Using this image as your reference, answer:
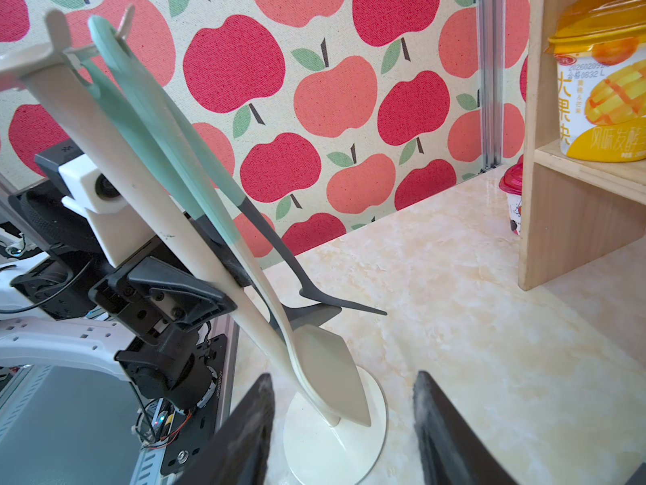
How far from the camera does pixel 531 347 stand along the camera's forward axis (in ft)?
1.10

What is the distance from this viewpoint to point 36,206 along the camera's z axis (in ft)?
0.73

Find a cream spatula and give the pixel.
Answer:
[328, 369]

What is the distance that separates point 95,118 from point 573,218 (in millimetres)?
485

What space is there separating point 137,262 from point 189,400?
0.30m

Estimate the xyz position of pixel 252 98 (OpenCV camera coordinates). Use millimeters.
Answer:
(-141, -274, 556)

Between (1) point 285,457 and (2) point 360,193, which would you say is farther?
(2) point 360,193

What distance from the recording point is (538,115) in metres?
0.26

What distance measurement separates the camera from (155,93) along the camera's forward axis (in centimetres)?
14.2

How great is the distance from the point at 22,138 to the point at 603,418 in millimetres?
953

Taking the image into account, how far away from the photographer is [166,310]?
216 mm

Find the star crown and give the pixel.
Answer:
(34, 59)

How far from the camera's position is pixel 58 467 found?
475 mm

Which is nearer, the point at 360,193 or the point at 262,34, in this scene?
the point at 262,34

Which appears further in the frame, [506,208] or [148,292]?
[506,208]

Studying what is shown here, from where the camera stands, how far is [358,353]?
42.2 cm

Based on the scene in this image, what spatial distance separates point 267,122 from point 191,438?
0.54 metres

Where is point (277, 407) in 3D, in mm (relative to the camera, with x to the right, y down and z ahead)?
(-64, 225, 410)

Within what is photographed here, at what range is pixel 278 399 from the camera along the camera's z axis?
419 mm
